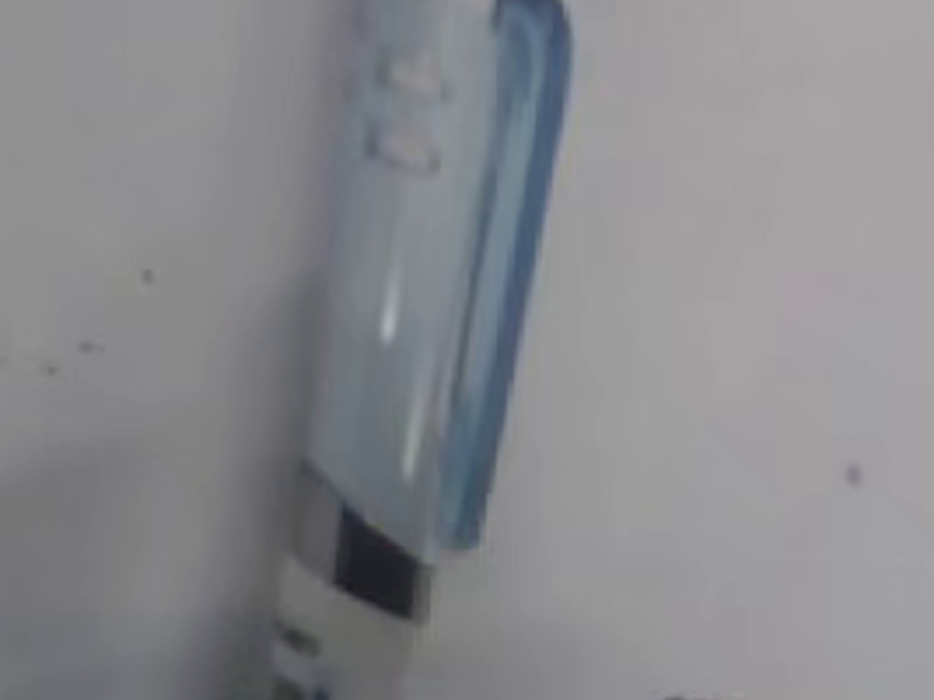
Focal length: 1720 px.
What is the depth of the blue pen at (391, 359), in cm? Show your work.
True size ≈ 1.4 cm
Opposite edges: (322, 350), (512, 375)
Size in the image = √((512 − 322)² + (375 − 350)²) = 192 px
Distance = focal length × true size / size in the image = 1720 × 1.4 / 192 = 12.5 cm
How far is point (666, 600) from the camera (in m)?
0.137
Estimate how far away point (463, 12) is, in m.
0.116
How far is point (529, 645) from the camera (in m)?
0.137
